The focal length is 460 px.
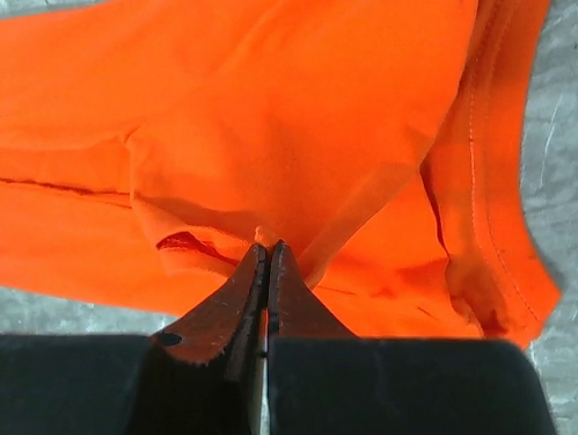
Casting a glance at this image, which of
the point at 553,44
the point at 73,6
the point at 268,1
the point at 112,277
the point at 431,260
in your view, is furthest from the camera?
the point at 112,277

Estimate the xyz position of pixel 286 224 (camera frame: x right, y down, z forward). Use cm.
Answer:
(-0.1, 0.4, 27.4)

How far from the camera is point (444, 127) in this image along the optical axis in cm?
24.9

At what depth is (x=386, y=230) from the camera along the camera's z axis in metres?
0.279

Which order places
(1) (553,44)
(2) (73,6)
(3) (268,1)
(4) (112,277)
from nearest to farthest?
1. (1) (553,44)
2. (3) (268,1)
3. (2) (73,6)
4. (4) (112,277)

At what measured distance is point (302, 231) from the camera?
271 millimetres

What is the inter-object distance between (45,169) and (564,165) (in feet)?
1.147

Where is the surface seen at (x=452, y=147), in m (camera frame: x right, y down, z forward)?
(0.091, -0.039, 0.253)

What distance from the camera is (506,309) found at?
275mm

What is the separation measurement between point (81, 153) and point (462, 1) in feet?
0.873

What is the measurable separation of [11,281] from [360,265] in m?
0.307

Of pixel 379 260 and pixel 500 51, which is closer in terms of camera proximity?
pixel 500 51

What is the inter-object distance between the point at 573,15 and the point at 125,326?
38.3 cm

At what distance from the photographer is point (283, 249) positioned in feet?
0.453

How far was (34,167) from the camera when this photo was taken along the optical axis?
0.345 metres

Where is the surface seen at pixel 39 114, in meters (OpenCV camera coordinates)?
(-0.172, -0.071, 0.310)

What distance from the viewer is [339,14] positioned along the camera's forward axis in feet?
0.790

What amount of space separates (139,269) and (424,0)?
267 millimetres

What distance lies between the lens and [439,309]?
273 mm

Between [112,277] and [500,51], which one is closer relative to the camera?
[500,51]

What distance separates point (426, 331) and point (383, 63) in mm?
165

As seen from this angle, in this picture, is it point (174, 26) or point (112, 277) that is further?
point (112, 277)

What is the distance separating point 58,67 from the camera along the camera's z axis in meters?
0.299
